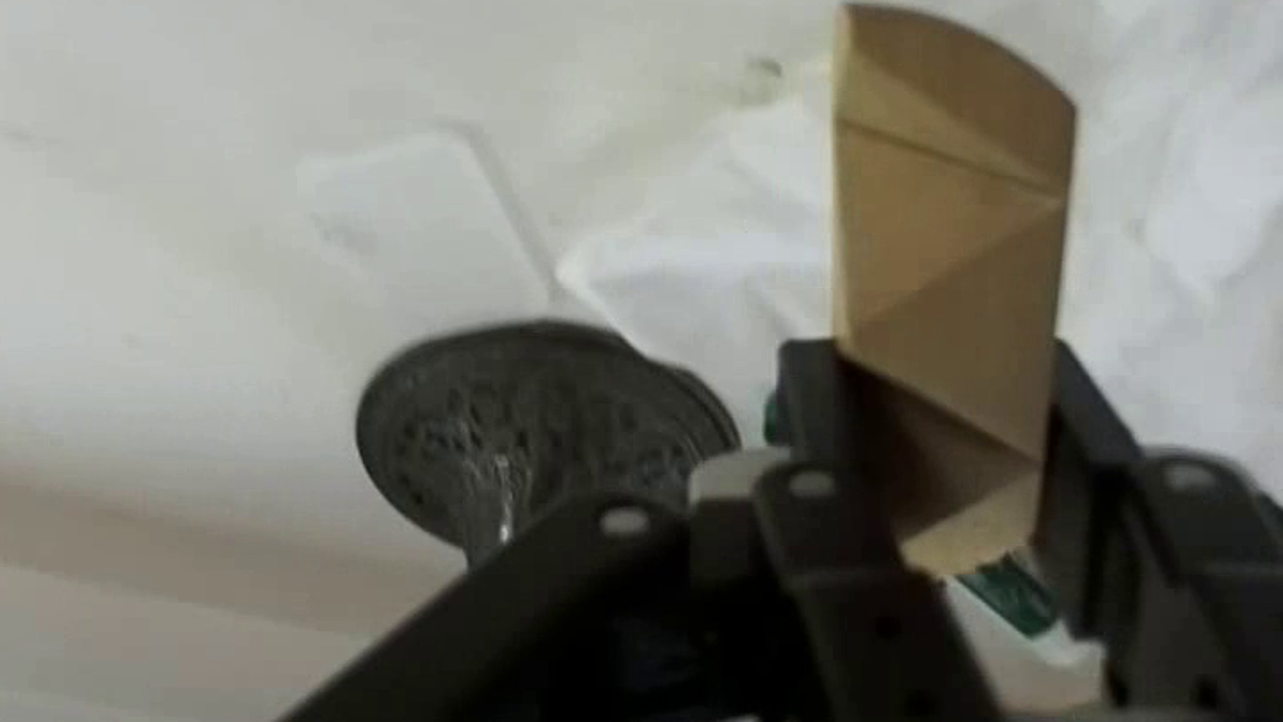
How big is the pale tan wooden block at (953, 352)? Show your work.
True size ≈ 6.5 cm
Edges: (953, 24), (953, 573)
Size in the image = 573 − 24 = 549 px
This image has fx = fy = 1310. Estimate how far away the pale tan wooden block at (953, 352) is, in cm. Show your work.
Distance = focal length × true size ÷ size in the image = 1310 × 6.5 ÷ 549 = 15.5 cm
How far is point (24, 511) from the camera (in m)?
0.355
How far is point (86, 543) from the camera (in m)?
0.364
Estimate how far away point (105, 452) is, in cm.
33.4
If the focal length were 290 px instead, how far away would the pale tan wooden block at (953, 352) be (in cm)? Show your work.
Distance = focal length × true size ÷ size in the image = 290 × 6.5 ÷ 549 = 3.4 cm
